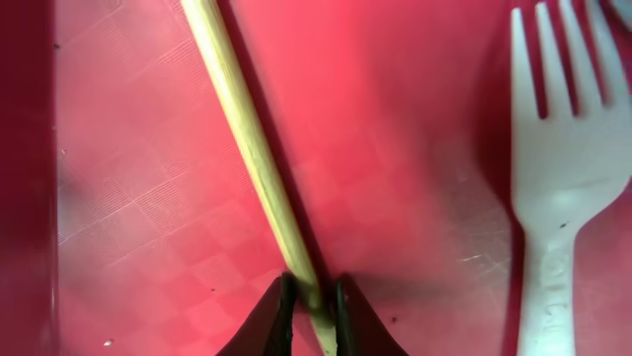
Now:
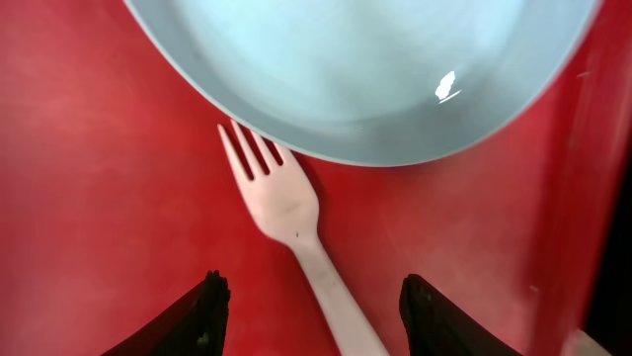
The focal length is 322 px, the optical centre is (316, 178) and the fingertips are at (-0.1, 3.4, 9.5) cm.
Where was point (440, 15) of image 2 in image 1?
out of view
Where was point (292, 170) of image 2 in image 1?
[616, 120]
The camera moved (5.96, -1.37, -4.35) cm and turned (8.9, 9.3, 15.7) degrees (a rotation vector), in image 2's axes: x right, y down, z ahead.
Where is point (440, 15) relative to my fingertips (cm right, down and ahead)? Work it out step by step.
Same point in image 1: out of view, so can't triangulate
Depth by eye ≈ 13.4 cm
Right of the camera = (x - centre x) × depth / focal length = (440 - 316) × 13.4 / 322 = 5.2 cm
Down from the camera = (y - centre y) × depth / focal length = (15 - 178) × 13.4 / 322 = -6.8 cm
Offset = (right, down, depth) - fingertips = (5.2, -6.8, 13.4) - (-0.1, 3.4, 9.5) = (5.3, -10.2, 3.9) cm
Between the fingers? no
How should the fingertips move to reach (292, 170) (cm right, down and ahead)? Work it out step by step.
Same point in image 1: (616, 120)
Lens distortion: small
Without the rotation = (616, 120) rotated by (-8.9, -9.3, -15.7) degrees = (508, 113)
Shift in x = 508 - 292 = 216 px
Pixels from centre = 508 - 316 = 192 px
Depth = (focal length × move right - pixels from centre × move ahead) / shift = (322 × 5.96 - 192 × (-4.35)) / 216 = (1919.12 - (-835.2)) / 216 = 2754.32 / 216 = 12.8 cm
Right of the camera = (x - centre x) × depth / focal length = (292 - 316) × 12.8 / 322 = -1.0 cm
Down from the camera = (y - centre y) × depth / focal length = (170 - 178) × 12.8 / 322 = -0.3 cm
Offset = (right, down, depth) - fingertips = (-1.0, -0.3, 12.8) - (-0.1, 3.4, 9.5) = (-0.9, -3.7, 3.3) cm
Between the fingers? no
